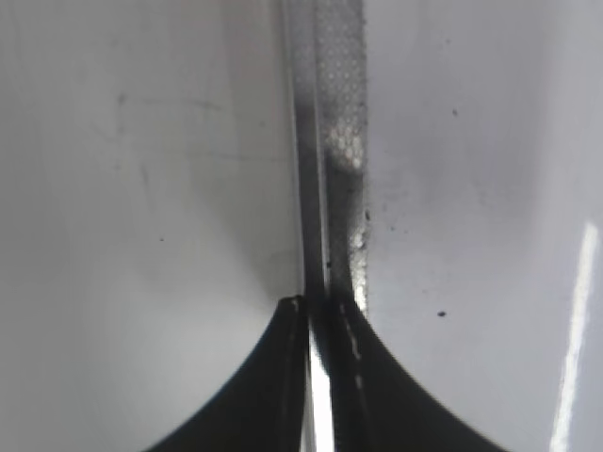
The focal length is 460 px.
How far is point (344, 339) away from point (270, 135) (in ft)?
0.15

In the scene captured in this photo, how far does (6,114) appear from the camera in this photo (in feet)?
0.34

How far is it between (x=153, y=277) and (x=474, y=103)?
0.286 feet

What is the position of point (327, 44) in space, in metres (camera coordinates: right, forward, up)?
(0.005, 0.096, 0.034)

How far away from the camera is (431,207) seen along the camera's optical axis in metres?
0.11

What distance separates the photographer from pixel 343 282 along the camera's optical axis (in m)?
0.12

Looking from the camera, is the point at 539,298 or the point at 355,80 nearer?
the point at 355,80

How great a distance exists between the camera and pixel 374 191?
0.352ft

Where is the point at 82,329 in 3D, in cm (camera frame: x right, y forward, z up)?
(-5.7, 12.2, -3.1)

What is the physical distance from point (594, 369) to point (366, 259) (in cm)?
7.7

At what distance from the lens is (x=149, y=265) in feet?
0.38

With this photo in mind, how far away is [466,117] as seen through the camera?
0.339 feet

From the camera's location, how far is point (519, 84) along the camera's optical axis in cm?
10.2

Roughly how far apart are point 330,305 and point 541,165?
0.197ft

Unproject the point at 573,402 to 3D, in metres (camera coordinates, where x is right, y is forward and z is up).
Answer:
(0.079, 0.136, -0.056)

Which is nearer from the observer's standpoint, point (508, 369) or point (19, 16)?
point (19, 16)

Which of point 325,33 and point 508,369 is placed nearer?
point 325,33

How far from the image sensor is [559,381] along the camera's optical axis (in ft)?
0.43

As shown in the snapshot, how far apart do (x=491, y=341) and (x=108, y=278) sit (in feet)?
0.33

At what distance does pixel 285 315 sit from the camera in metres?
0.11

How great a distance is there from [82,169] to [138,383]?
6.1 centimetres
